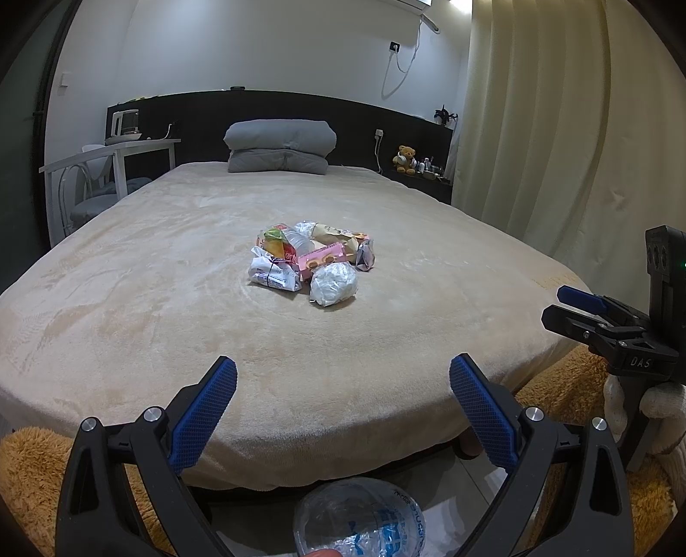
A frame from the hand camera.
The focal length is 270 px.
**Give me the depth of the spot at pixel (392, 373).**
27.7 centimetres

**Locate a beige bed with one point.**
(171, 299)

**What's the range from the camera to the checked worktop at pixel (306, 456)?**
can't see any checked worktop

